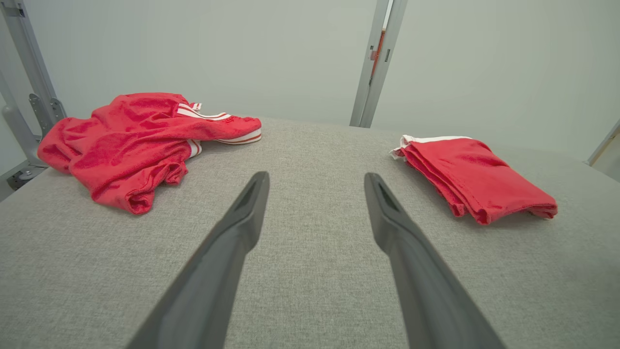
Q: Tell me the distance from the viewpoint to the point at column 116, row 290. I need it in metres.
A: 0.173 metres.
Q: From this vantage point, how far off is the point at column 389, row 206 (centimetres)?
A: 8.6 centimetres.
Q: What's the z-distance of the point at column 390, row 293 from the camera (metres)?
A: 0.198 metres.
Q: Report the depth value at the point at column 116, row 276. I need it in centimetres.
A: 18.1 centimetres.
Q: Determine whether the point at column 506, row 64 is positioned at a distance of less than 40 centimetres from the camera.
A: No.
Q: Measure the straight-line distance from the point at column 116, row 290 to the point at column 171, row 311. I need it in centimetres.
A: 17.9 centimetres.
